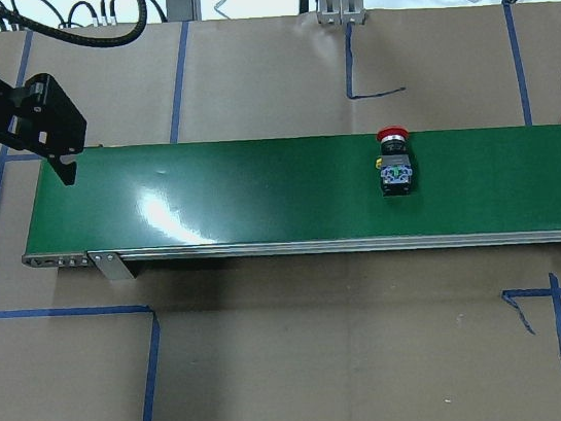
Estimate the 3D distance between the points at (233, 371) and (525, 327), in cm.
35.3
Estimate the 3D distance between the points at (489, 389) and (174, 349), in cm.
37.8
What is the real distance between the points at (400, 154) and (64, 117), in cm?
44.3
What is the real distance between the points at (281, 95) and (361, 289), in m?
0.331
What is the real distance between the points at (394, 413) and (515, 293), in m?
0.210
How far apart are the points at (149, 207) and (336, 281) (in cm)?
24.4
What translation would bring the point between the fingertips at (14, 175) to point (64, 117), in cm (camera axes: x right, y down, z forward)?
6.8, -2.7, -7.4
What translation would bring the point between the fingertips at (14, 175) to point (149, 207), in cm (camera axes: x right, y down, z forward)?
3.6, -1.5, 28.5
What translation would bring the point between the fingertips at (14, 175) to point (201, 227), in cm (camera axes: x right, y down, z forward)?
10.0, 1.1, 27.3
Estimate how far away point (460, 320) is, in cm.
86.6
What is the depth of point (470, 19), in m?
1.057
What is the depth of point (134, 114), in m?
1.029
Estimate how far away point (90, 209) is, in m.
0.876
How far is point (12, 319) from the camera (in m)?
0.903
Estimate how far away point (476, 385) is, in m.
0.833
